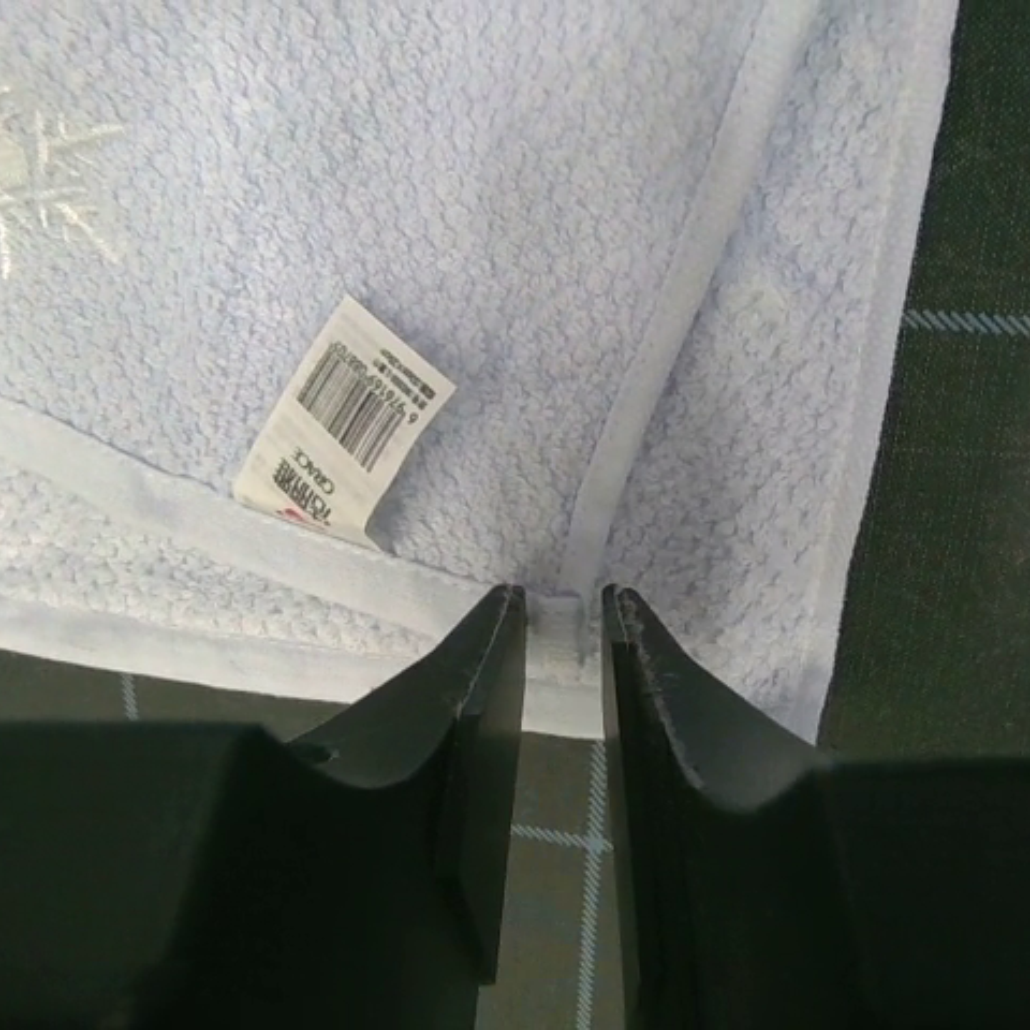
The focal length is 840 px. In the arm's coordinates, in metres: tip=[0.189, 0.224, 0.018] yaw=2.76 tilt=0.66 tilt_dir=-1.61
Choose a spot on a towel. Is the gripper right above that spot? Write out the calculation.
Towel: pixel (631, 215)
Spot straight below the gripper: (564, 610)
Error right in the image ≈ 0.011 m
Error up in the image ≈ 0.067 m
Image right, in the arm's axes = (cos(yaw), sin(yaw)) = (cos(2.76), sin(2.76)) = (-0.928, 0.372)
Image up, in the arm's axes = (-sin(yaw), cos(yaw)) = (-0.372, -0.928)
Move = error right × image right + error up × image up = 0.011 × (-0.928, 0.372) + 0.067 × (-0.372, -0.928) = (-0.035, -0.058) m
New position = tip + move = (0.189, 0.224) + (-0.035, -0.058) = (0.154, 0.166) m
Distance to move = √((-0.035)² + (-0.058)²) = 0.068 m
Lined up (within 0.02 m)? 0.068 ≥ 0.02, so no
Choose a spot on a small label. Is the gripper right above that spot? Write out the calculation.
Small label: pixel (365, 395)
Spot straight below the gripper: (564, 610)
Error right in the image ≈ -0.031 m
Error up in the image ≈ 0.039 m
Image right, in the arm's axes = (cos(yaw), sin(yaw)) = (cos(2.76), sin(2.76)) = (-0.928, 0.372)
Image up, in the arm's axes = (-sin(yaw), cos(yaw)) = (-0.372, -0.928)
Move = error right × image right + error up × image up = -0.031 × (-0.928, 0.372) + 0.039 × (-0.372, -0.928) = (0.014, -0.048) m
New position = tip + move = (0.189, 0.224) + (0.014, -0.048) = (0.203, 0.176) m
Distance to move = √(0.014² + (-0.048)²) = 0.050 m
Lined up (within 0.02 m)? 0.050 ≥ 0.02, so no
